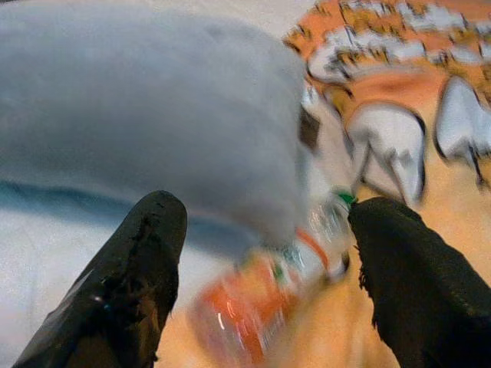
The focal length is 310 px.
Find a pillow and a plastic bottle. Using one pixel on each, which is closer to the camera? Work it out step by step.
Pillow: pixel (130, 101), depth ~ 22.1 cm
Plastic bottle: pixel (239, 312), depth ~ 19.3 cm
Comparison: 19.3 < 22.1
Closer to the camera: plastic bottle
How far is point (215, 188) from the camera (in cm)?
23.3
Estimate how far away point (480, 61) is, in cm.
50.7
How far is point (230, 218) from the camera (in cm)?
24.7
